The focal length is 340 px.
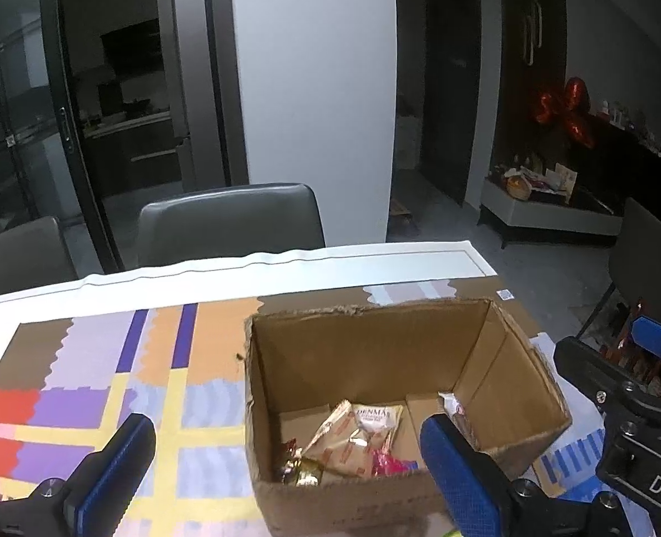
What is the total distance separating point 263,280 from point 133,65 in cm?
339.9

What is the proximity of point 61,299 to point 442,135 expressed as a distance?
10.407ft

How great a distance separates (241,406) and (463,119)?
2.892 metres

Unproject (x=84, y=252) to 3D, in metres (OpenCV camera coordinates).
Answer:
(-1.224, -0.129, 1.404)

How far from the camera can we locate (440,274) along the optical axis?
0.605m

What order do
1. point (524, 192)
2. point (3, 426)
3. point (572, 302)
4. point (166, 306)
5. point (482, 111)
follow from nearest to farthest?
point (3, 426) < point (166, 306) < point (572, 302) < point (524, 192) < point (482, 111)

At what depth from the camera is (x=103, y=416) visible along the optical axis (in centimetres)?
32.5

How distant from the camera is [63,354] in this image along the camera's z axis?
405 mm

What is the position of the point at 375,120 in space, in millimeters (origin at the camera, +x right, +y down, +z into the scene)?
(188, -593, 1267)

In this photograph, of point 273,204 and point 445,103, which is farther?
point 445,103

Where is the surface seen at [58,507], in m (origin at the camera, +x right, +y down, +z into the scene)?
(-0.063, 0.054, 0.045)

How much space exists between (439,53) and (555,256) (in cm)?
205.7

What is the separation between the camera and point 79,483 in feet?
0.182

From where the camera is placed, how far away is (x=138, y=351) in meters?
0.422

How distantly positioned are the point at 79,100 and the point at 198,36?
106.58 inches

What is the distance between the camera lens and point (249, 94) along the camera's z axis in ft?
3.667

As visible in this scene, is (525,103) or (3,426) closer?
(3,426)

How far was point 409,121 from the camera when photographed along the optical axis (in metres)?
3.238

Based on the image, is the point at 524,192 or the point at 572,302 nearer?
the point at 572,302

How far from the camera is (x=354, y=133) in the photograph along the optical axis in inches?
50.53

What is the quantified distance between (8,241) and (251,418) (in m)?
0.867

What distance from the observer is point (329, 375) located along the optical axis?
32.0cm

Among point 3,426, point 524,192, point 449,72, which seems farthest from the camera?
point 449,72
